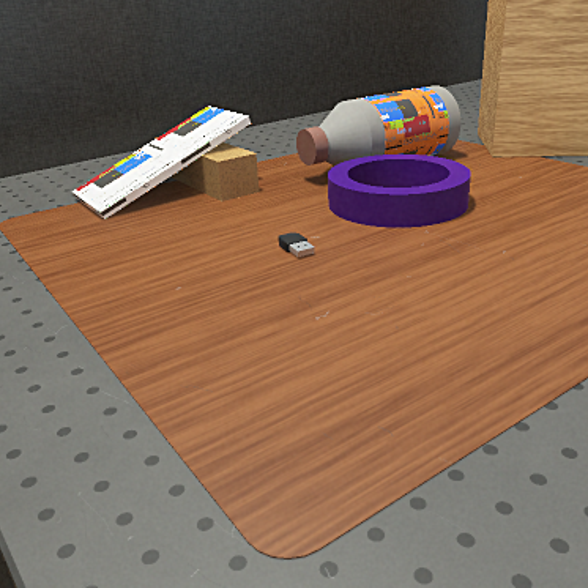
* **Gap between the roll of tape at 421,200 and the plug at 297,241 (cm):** 5.1 cm
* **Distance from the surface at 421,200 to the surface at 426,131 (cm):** 14.6 cm
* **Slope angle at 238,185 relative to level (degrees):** 90 degrees
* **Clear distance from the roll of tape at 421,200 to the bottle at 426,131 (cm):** 0.7 cm
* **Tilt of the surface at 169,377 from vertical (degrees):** 90 degrees
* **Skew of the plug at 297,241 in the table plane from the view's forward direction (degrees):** 26 degrees
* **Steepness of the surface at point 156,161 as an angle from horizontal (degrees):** 20 degrees
